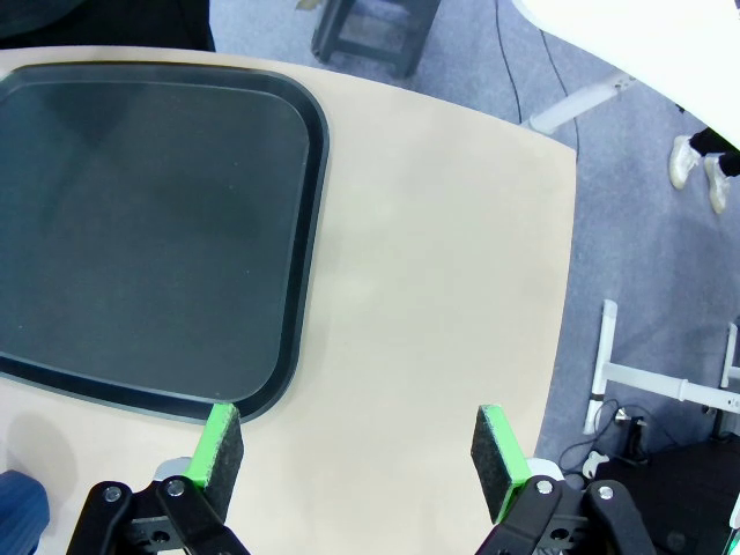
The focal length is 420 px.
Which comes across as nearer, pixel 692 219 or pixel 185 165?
pixel 185 165

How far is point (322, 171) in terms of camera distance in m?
0.299

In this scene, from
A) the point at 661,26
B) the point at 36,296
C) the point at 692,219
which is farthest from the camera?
the point at 692,219

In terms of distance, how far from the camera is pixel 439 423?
0.335 meters

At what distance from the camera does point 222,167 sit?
29.6cm

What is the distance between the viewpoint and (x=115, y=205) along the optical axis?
278 millimetres

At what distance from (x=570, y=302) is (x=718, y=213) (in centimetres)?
114.3

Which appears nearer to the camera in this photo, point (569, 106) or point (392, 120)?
point (392, 120)

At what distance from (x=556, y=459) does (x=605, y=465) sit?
206 millimetres

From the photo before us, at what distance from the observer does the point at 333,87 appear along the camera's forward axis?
0.319 m

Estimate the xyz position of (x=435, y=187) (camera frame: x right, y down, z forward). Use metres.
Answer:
(0.053, -0.082, 0.335)

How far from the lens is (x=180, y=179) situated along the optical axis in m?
0.289

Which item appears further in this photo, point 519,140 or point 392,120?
point 519,140

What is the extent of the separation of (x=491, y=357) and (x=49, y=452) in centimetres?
39.8

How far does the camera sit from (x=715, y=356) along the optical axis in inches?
59.99

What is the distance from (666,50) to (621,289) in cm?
115.1

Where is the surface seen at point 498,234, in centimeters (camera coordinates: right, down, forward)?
(11.0, -4.6, 34.6)

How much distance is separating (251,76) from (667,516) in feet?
4.695

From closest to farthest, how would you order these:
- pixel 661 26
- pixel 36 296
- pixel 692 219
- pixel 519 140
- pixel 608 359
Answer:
pixel 36 296
pixel 519 140
pixel 661 26
pixel 608 359
pixel 692 219

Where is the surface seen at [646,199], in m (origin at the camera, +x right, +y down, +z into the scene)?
(1.120, -0.359, 1.418)

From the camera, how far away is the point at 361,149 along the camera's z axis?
0.323 meters

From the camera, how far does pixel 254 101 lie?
300 millimetres

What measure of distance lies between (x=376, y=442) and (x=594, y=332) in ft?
4.261
